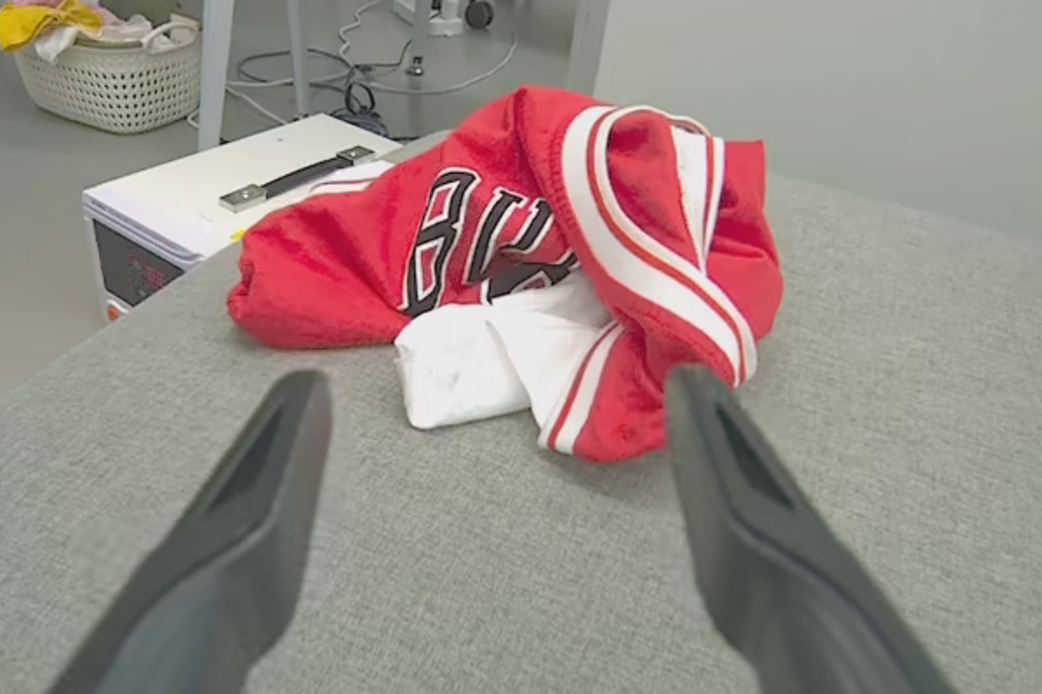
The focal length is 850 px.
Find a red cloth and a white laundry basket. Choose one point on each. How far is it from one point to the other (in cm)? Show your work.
Red cloth: pixel (567, 181), depth: about 32.3 cm
White laundry basket: pixel (110, 86), depth: about 129.8 cm
Offset in the image plane: about 66.4 cm
Depth offset = 129.8 - 32.3 = 97.5 cm
Distance = sqrt(offset in the image plane^2 + depth offset^2) = sqrt(66.4^2 + 97.5^2) = 118.0 cm
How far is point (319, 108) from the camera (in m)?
1.525
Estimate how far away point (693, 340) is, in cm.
25.5
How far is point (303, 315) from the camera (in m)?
0.324
